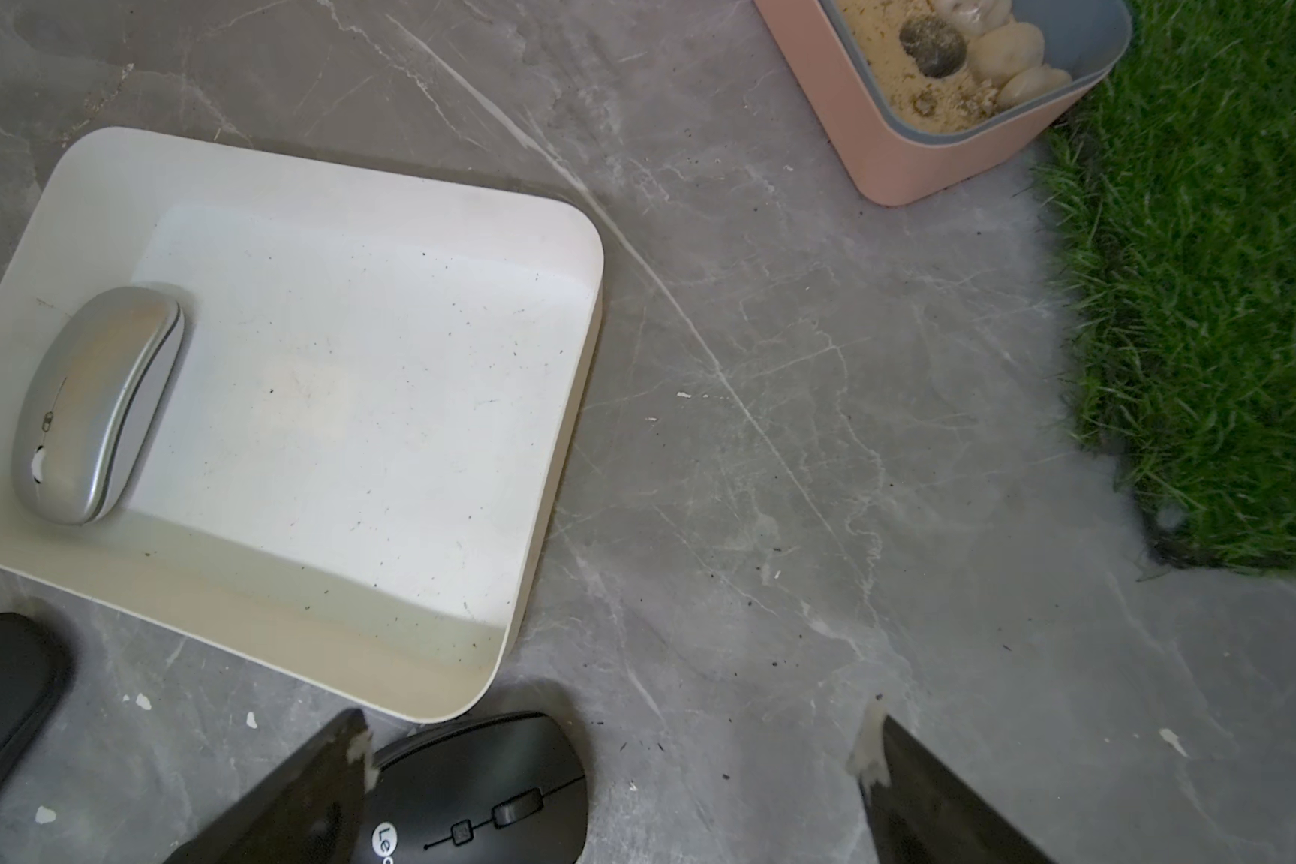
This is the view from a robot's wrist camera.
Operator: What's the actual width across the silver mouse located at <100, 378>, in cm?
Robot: 6 cm wide.
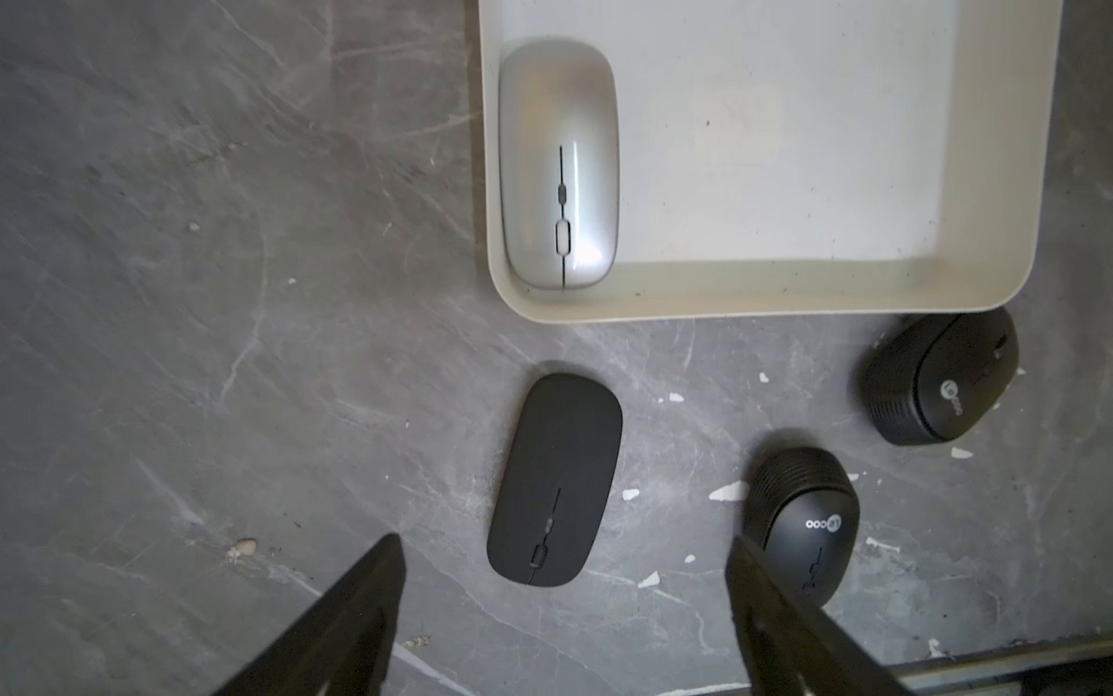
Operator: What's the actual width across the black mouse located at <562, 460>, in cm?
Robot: 6 cm wide.
